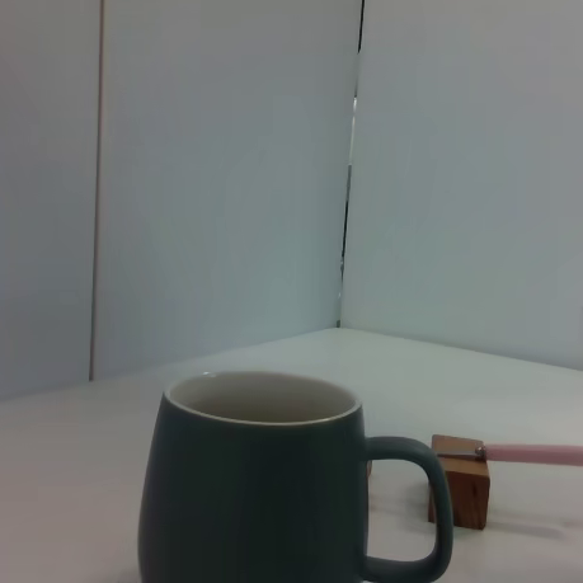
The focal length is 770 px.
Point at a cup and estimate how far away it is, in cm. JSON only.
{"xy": [254, 488], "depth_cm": 25.9}
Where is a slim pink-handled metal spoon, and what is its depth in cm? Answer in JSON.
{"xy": [506, 452], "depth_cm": 46.3}
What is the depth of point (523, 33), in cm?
89.9
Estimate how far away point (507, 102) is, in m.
0.92
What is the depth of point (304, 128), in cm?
92.0
